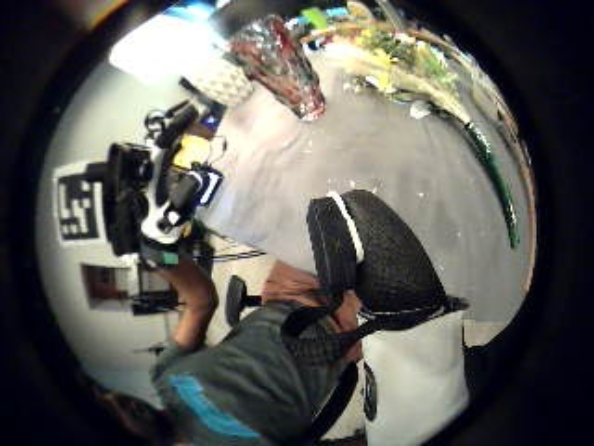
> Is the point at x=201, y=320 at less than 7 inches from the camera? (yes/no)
no
